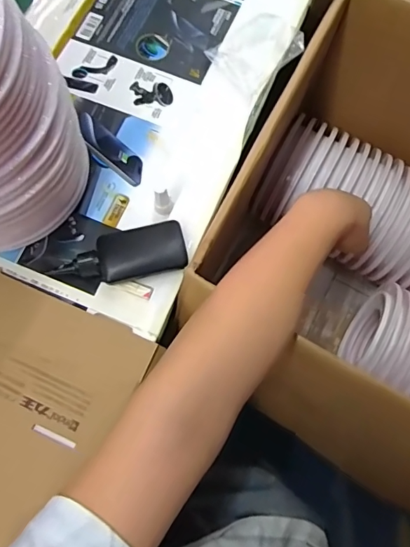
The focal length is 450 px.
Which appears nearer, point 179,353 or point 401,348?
point 179,353

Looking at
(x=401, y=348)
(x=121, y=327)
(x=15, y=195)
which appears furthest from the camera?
(x=401, y=348)

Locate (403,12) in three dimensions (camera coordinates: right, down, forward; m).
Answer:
(0.272, -0.358, 0.589)

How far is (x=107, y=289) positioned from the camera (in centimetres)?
47.6

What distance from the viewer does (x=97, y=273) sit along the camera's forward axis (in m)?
0.463

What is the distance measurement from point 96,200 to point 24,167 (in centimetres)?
14.6

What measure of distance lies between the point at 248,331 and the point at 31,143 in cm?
22.7

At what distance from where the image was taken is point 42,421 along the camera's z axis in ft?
1.432

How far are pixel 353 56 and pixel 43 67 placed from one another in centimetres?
48.7

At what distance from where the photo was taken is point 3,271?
476 millimetres

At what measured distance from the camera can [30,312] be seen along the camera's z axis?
1.518 ft

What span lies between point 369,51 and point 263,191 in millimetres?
253

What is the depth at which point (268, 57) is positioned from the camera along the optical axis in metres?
0.555

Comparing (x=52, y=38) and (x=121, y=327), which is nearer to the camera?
(x=121, y=327)

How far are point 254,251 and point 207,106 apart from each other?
0.758 feet

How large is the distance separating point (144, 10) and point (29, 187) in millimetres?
354

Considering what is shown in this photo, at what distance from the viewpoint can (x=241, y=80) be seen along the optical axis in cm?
55.0

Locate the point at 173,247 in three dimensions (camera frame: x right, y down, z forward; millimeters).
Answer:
(-34, -28, 481)

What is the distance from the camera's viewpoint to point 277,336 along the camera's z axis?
36.7 centimetres

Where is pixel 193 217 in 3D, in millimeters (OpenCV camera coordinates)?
(-12, -62, 494)

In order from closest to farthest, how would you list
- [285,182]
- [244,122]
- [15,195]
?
[15,195] < [244,122] < [285,182]

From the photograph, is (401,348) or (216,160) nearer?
(216,160)

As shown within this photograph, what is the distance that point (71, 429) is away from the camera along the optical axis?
43.4cm
